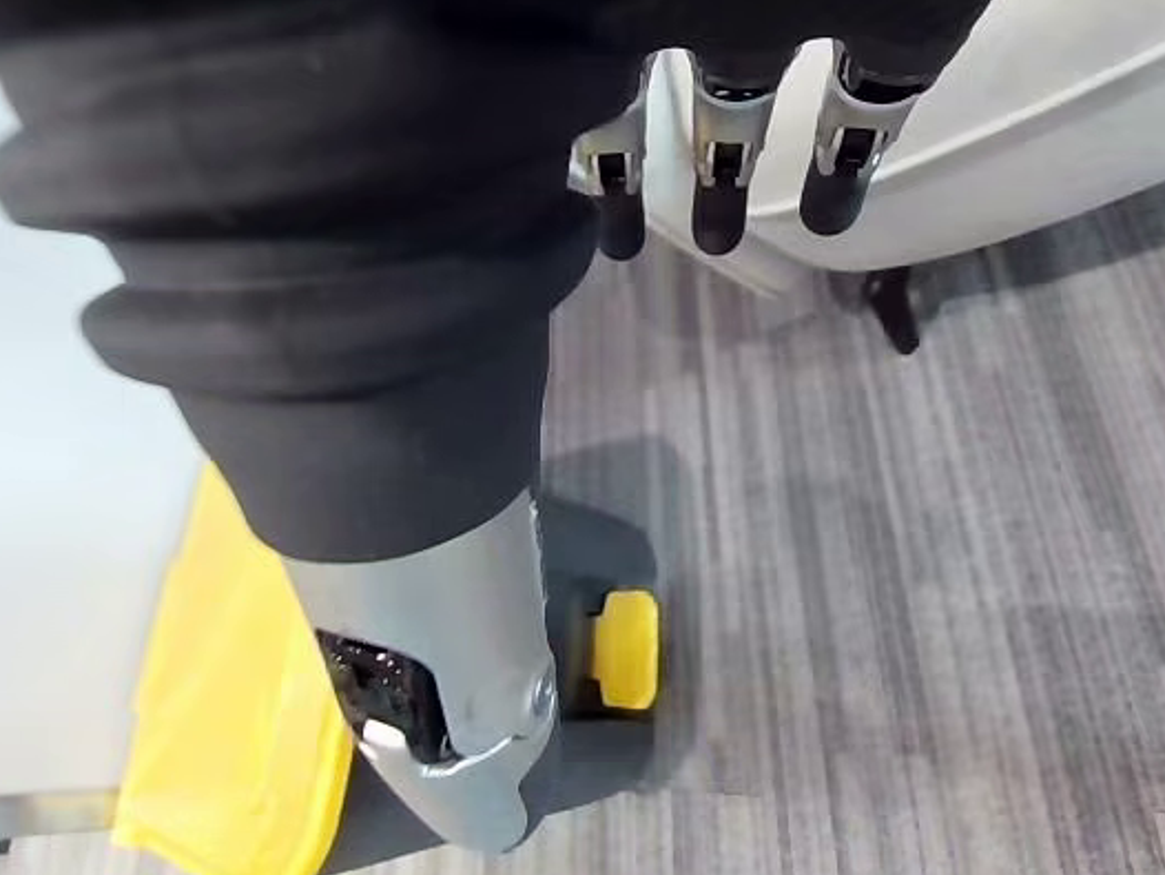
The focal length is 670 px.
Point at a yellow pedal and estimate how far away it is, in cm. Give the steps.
Pixel: (627, 625)
Opposite edges: (592, 650), (658, 650)
Apparent size = 658 - 592 = 66 px
Physical size ~ 7.5 cm
Depth = focal length * physical size / apparent size = 670 * 7.5 / 66 = 76.1 cm
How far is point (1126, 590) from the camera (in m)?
0.51
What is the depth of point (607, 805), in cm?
75.1
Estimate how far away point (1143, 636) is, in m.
0.50
